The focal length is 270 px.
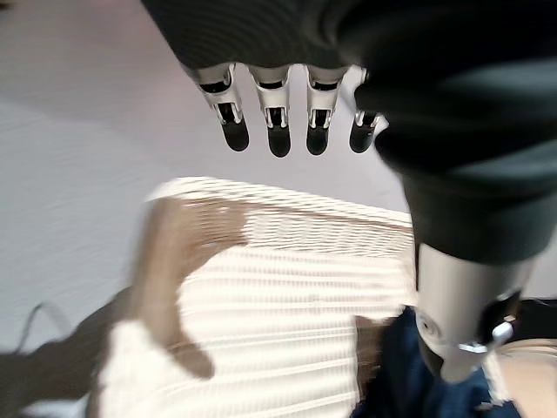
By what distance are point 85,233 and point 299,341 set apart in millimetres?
271

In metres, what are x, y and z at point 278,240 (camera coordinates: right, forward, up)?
(-0.007, 0.301, -0.018)

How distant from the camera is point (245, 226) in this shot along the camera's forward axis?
10.92 inches

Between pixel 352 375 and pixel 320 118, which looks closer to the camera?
pixel 320 118

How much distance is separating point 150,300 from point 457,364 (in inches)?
7.64

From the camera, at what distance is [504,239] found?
57 millimetres

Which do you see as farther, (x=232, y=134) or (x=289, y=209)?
(x=289, y=209)

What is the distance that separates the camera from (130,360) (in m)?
0.191

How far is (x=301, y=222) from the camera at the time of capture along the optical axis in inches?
11.20

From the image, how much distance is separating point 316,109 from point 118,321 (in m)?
0.189

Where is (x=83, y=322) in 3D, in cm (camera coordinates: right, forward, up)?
(-20.8, 28.4, -10.2)

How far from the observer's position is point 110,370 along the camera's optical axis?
0.580ft

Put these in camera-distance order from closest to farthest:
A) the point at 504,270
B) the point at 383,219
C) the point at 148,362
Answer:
the point at 504,270 → the point at 148,362 → the point at 383,219

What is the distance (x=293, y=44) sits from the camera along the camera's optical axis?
67 mm

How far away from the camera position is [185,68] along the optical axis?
88 millimetres

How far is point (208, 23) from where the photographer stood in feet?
0.219

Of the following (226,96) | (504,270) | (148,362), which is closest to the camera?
(504,270)

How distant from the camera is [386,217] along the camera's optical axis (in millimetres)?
305

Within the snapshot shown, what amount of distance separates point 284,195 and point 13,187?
0.313m

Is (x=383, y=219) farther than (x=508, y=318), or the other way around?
(x=383, y=219)

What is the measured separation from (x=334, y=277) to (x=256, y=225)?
0.391 feet

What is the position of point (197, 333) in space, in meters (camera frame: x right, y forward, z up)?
(-0.078, 0.243, -0.097)

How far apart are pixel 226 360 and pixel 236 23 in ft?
0.818
